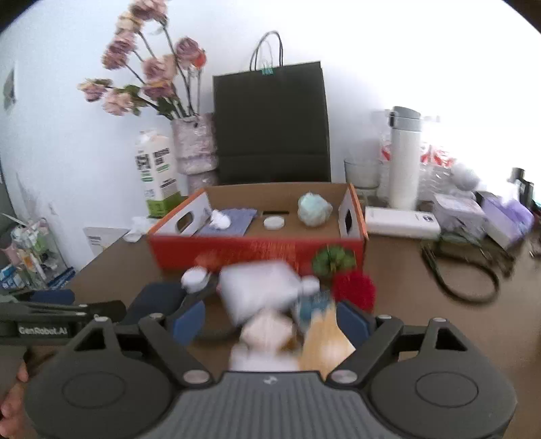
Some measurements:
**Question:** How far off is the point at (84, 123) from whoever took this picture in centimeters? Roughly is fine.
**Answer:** roughly 75 centimetres

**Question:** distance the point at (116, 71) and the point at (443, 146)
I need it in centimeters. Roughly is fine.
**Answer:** roughly 103 centimetres

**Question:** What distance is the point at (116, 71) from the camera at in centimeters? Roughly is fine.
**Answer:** roughly 60 centimetres

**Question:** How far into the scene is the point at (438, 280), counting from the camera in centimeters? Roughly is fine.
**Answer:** roughly 31 centimetres

